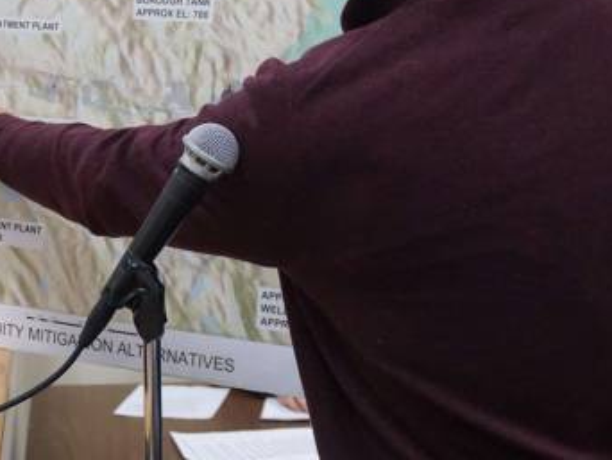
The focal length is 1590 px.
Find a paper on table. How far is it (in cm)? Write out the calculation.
Pixel: (178, 401)
Edges: (117, 407), (228, 394)
Size in pixels = √((228 − 117)² + (407 − 394)²) = 112 px
Actual size ≈ 17.0 cm
Depth = focal length × actual size / size in pixels = 1590 × 17.0 / 112 = 241.3 cm
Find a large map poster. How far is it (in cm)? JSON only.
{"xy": [43, 56], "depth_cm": 187.9}
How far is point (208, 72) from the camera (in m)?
1.832
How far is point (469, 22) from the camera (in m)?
1.308
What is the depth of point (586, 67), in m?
1.296
